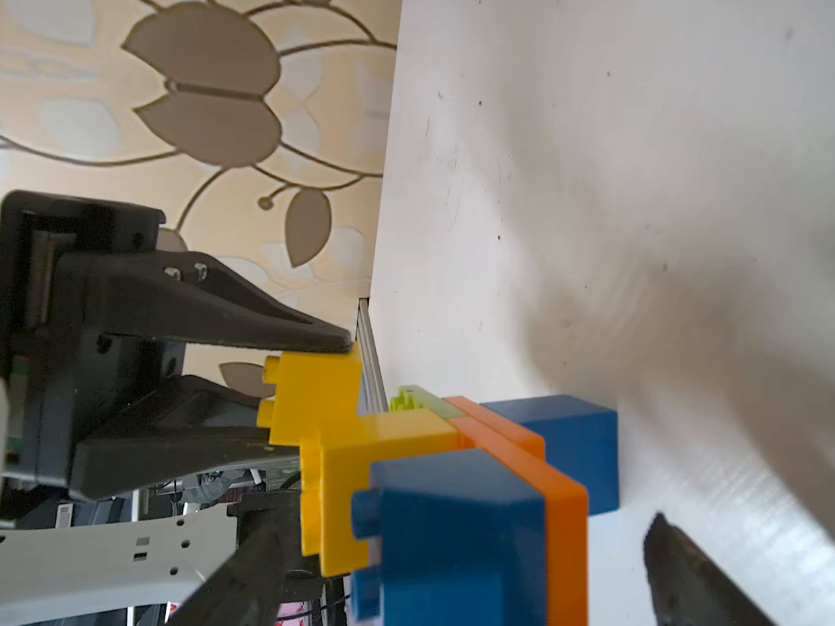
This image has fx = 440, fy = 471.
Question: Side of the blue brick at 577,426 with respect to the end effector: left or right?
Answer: Right

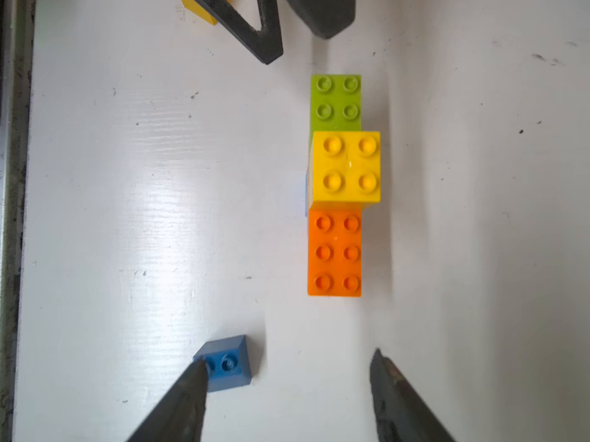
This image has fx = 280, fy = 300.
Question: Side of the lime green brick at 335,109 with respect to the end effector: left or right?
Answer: Right

